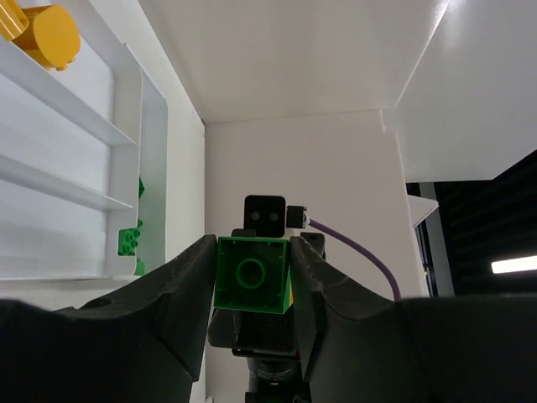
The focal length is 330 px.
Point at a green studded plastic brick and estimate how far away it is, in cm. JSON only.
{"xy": [252, 283], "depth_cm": 14.0}
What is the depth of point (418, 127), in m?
1.027
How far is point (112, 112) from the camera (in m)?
0.402
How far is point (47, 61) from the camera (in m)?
0.257
